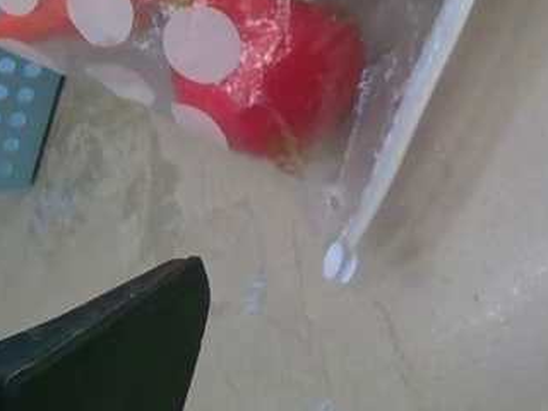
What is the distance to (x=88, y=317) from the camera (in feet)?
0.38

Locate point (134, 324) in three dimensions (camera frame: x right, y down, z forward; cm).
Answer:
(-2.0, 1.8, 12.2)

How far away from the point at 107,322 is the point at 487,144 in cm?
22.5

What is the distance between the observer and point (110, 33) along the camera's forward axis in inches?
11.85

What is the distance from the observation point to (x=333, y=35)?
290 millimetres

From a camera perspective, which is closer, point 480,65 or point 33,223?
point 480,65

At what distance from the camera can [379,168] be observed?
29.9cm

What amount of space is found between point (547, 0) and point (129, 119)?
0.24 m

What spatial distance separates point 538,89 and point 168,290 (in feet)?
0.68

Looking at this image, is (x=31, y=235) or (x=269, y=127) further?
(x=31, y=235)

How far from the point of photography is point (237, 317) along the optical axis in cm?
39.1

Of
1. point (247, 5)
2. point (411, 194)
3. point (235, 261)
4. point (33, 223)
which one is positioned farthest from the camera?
point (33, 223)

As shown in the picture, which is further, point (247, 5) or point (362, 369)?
point (362, 369)

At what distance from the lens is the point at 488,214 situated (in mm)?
305

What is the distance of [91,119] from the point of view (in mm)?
455

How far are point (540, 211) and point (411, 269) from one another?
66mm

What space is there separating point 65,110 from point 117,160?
52 millimetres

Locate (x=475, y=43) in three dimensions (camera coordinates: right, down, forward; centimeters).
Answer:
(8.6, -7.0, 30.7)

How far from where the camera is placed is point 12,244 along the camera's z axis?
49.8cm

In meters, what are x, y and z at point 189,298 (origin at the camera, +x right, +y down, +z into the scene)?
(-0.014, 0.017, 0.145)

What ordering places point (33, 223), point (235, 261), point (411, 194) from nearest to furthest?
point (411, 194) < point (235, 261) < point (33, 223)

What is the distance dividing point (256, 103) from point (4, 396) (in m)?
0.21

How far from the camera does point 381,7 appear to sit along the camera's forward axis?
0.28 meters
